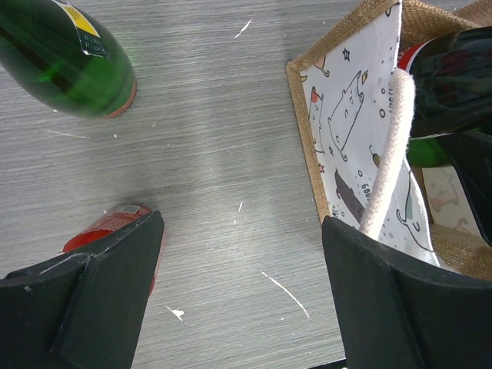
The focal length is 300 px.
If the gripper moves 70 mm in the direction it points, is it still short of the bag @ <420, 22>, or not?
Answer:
Yes
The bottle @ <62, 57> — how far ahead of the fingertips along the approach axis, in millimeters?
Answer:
66 mm
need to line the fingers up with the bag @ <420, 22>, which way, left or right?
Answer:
Right
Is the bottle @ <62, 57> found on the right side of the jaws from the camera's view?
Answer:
No
